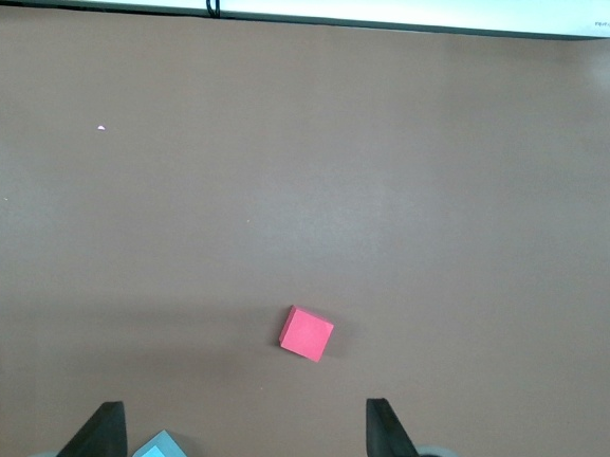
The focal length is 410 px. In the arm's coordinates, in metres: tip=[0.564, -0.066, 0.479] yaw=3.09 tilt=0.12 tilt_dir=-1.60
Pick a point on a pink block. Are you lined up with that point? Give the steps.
Pink block: at (306, 333)
Where the gripper would land: (266, 295)
Error right in the picture ~ 0.058 m
Error up in the picture ~ -0.050 m
Picture right, in the arm's axes = (cos(yaw), sin(yaw)) = (cos(3.09), sin(3.09)) = (-0.999, 0.052)
Picture up, in the arm's axes = (-sin(yaw), cos(yaw)) = (-0.052, -0.999)
Move = error right * picture right + error up * picture up = 0.058 * (-0.999, 0.052) + (-0.050) * (-0.052, -0.999) = (-0.055, 0.053) m
Goal = tip + move = (0.564, -0.066) + (-0.055, 0.053) = (0.509, -0.013) m
Distance to move = sqrt((-0.055)**2 + 0.053**2) = 0.076 m
Lined up (within 0.02 m)? 0.076 >= 0.02, so no
